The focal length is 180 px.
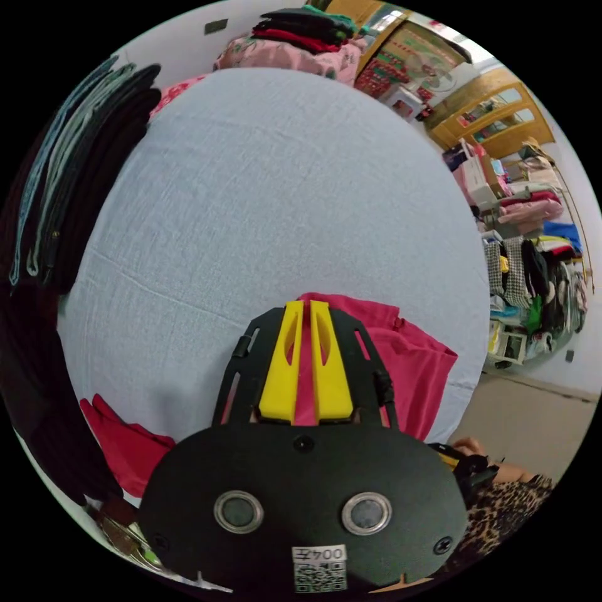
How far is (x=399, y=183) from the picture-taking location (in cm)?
25.7

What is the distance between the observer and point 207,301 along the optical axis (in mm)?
199

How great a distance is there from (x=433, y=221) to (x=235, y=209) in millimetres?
368

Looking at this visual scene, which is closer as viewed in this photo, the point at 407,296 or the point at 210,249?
the point at 210,249

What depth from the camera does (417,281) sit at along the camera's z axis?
0.275m

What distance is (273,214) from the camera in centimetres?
21.2

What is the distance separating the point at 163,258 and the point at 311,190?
0.221 m

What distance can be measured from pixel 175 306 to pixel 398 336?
0.319 m

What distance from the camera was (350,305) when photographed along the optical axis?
0.239 metres

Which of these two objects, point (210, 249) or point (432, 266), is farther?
point (432, 266)

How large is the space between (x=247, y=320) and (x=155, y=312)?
128mm

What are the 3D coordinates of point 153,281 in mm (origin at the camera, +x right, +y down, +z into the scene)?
(-196, -34, 179)

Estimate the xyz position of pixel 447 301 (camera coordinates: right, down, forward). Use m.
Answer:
(0.304, -0.013, 0.303)

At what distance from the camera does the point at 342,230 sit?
23.5 cm

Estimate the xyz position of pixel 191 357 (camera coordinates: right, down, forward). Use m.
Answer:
(-0.146, 0.064, 0.197)

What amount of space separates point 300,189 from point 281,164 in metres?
0.051

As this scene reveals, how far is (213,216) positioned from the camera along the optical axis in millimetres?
193

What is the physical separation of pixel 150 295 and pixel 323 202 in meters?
0.269

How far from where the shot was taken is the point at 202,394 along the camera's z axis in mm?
202

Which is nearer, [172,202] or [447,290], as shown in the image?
[172,202]

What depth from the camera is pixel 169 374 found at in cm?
18.9
